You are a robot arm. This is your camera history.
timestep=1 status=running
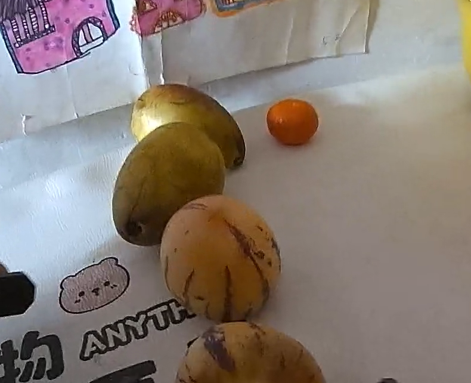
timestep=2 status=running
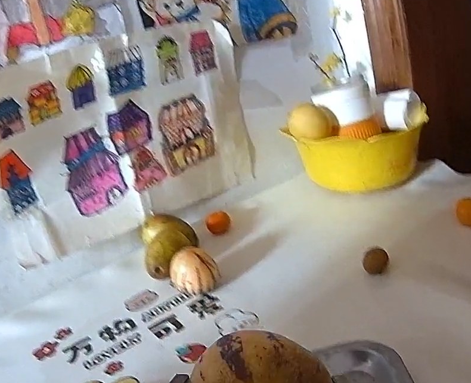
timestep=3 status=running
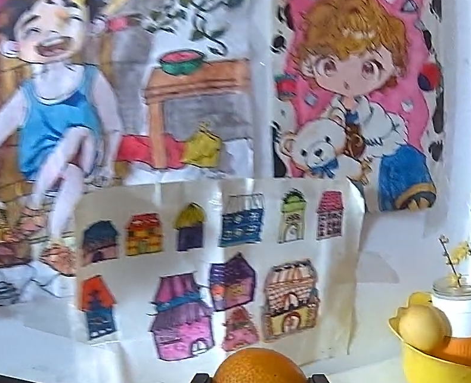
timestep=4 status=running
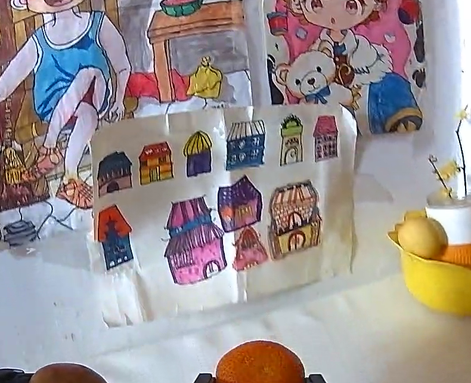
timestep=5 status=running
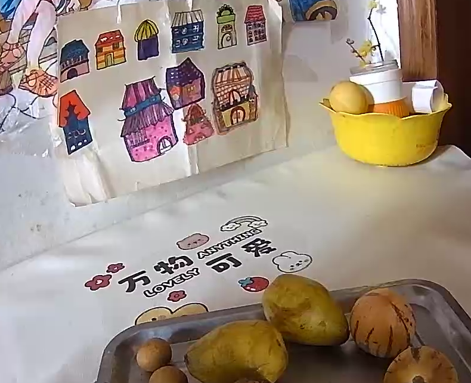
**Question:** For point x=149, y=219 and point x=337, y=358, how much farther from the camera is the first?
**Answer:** about 28.9 centimeters

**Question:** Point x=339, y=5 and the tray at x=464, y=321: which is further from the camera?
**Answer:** point x=339, y=5

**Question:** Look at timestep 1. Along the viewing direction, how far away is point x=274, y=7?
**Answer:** about 30.2 centimeters

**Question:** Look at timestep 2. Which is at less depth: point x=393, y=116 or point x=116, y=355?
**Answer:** point x=116, y=355

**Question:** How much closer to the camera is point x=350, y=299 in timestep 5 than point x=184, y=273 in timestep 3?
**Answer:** 13.3 centimeters

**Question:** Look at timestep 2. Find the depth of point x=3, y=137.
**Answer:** about 49.1 centimeters

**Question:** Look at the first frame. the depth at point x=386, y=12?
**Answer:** about 34.3 centimeters

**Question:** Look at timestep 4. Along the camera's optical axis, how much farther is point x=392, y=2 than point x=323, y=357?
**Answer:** about 7.6 centimeters

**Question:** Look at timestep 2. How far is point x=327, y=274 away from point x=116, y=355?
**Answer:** about 22.9 centimeters

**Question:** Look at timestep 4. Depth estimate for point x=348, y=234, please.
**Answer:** about 63.6 centimeters

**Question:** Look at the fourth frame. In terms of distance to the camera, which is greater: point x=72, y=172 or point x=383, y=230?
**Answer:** point x=383, y=230

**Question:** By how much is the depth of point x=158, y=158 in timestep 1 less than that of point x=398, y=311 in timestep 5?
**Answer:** 9.0 centimeters

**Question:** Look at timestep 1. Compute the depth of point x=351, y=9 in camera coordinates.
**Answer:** about 32.9 centimeters

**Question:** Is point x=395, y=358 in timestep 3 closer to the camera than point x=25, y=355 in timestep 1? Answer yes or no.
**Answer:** no

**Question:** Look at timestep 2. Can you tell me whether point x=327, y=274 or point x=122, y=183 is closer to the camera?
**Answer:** point x=327, y=274

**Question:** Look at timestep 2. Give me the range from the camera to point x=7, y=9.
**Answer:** about 46.8 centimeters

